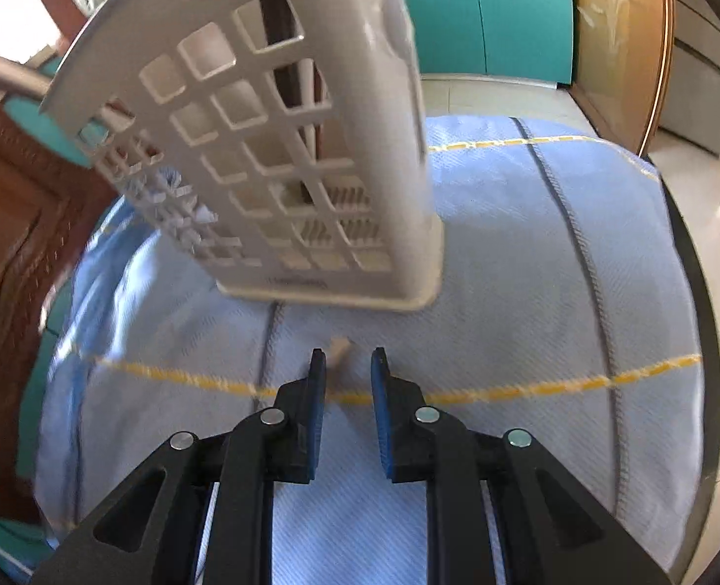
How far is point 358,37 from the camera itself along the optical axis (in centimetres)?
4.2

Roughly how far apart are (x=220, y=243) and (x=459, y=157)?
15.1 centimetres

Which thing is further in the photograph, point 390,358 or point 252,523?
point 390,358

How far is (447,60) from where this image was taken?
100.7 cm

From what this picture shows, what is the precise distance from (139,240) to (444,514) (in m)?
0.301

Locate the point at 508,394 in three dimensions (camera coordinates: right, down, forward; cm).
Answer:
(5.8, 4.0, 10.3)

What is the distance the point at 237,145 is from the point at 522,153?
175 millimetres

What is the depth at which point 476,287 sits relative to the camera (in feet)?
0.426

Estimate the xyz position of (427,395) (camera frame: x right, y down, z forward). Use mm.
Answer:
(27, 40, 113)

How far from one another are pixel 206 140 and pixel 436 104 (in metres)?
1.220

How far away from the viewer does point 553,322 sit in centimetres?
11.1

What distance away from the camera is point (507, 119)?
0.183 metres

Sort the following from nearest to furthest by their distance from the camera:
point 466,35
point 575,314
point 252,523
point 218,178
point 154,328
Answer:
point 252,523 < point 218,178 < point 575,314 < point 154,328 < point 466,35

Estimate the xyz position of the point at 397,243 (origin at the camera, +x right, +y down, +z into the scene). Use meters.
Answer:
(0.012, -0.016, 0.100)

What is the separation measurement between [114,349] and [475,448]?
23.2 cm

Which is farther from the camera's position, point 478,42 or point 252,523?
point 478,42

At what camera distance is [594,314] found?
4.16 inches

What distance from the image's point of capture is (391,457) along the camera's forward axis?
0.069 m

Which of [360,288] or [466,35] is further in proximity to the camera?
[466,35]

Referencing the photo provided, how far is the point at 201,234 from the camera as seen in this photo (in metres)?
0.114

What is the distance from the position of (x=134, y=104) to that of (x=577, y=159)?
229 mm

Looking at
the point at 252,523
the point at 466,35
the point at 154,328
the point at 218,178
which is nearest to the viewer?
the point at 252,523

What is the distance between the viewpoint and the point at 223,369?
0.141 meters
